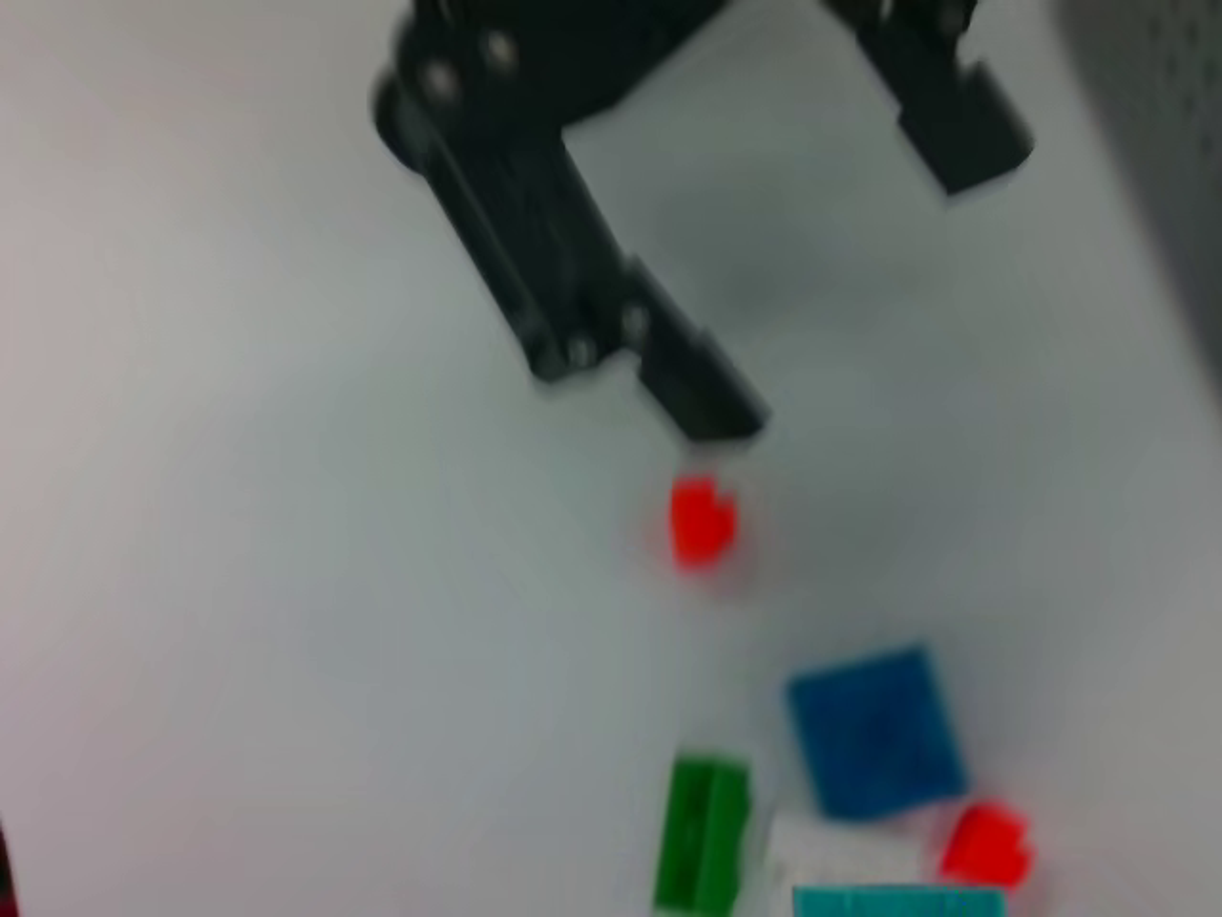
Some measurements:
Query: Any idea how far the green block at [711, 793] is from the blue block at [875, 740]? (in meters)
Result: about 0.038 meters
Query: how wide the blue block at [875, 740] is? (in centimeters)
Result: about 3.2 centimeters
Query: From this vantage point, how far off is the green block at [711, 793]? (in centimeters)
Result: about 25.1 centimeters
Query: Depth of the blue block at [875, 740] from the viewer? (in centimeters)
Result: about 25.5 centimeters
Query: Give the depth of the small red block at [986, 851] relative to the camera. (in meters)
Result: about 0.244 meters
